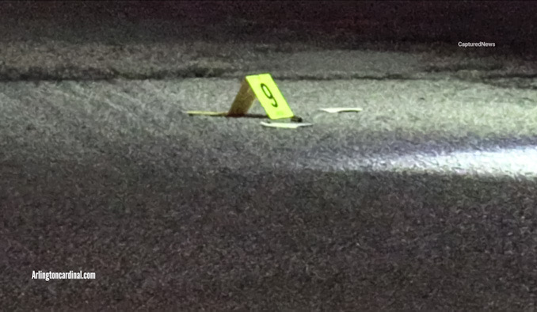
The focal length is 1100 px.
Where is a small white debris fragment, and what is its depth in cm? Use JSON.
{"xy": [341, 109], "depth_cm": 320.4}
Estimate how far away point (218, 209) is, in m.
2.500
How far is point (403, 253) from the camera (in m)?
2.335
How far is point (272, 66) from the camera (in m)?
3.613
